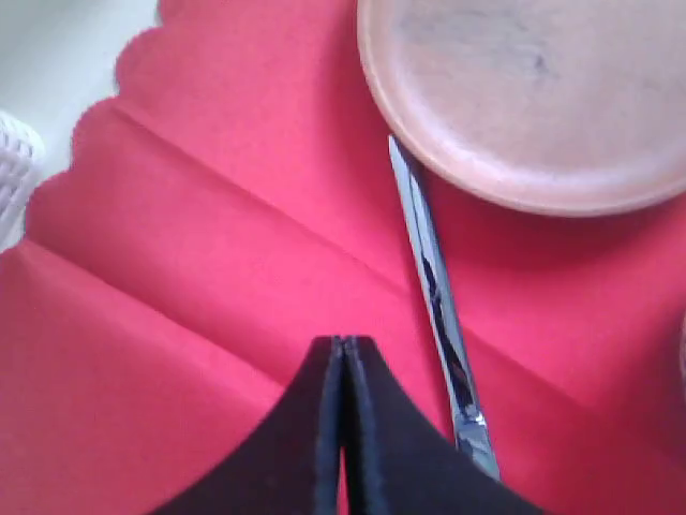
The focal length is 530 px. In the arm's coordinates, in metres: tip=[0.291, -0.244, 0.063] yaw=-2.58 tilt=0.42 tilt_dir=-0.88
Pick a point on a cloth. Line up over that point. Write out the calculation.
Cloth: pixel (220, 227)
Where the gripper would land: (356, 332)
Gap right in the image ≈ -0.053 m
Gap up in the image ≈ 0.039 m
Image right, in the arm's axes = (cos(yaw), sin(yaw)) = (cos(-2.58), sin(-2.58)) = (-0.846, -0.533)
Image up, in the arm's axes = (-sin(yaw), cos(yaw)) = (0.533, -0.846)
Move = gap right × image right + gap up × image up = -0.053 × (-0.846, -0.533) + 0.039 × (0.533, -0.846) = (0.066, -0.005) m
Goal = tip + move = (0.291, -0.244) + (0.066, -0.005) = (0.357, -0.249) m
Length of the move = √(0.066² + (-0.005)²) = 0.066 m
Lined up before moving (within 0.02 m)? 0.066 ≥ 0.02, so no
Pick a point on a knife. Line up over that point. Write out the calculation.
Knife: pixel (473, 440)
Where the gripper would land: (356, 332)
Gap right in the image ≈ 0.042 m
Gap up in the image ≈ -0.037 m
Image right, in the arm's axes = (cos(yaw), sin(yaw)) = (cos(-2.58), sin(-2.58)) = (-0.846, -0.533)
Image up, in the arm's axes = (-sin(yaw), cos(yaw)) = (0.533, -0.846)
Move = gap right × image right + gap up × image up = 0.042 × (-0.846, -0.533) + (-0.037) × (0.533, -0.846) = (-0.055, 0.009) m
Goal = tip + move = (0.291, -0.244) + (-0.055, 0.009) = (0.236, -0.235) m
Length of the move = √((-0.055)² + 0.009²) = 0.056 m
Lined up before moving (within 0.02 m)? 0.056 ≥ 0.02, so no
